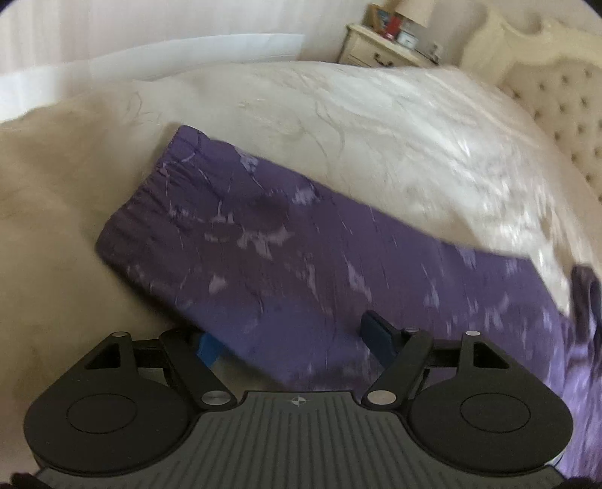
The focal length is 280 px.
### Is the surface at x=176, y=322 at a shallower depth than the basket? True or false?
No basket in view.

### Where in the image can you see the nightstand?
x=383, y=49

### please estimate depth for the surface at x=264, y=219
Roughly is fine. Write numbers in words.
Sixteen centimetres.

